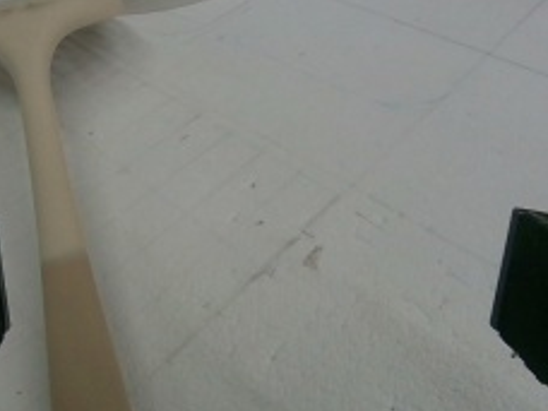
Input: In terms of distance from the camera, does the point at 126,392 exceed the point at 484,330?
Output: No
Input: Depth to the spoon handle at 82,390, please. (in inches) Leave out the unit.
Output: 6.0
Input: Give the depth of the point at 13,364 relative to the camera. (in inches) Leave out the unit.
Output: 6.2
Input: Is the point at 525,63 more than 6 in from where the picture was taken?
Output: Yes
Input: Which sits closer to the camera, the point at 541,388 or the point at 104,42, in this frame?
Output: point at 541,388
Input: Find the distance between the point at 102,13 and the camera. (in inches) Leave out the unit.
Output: 10.4
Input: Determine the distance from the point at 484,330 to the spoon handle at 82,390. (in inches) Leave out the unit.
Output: 5.0
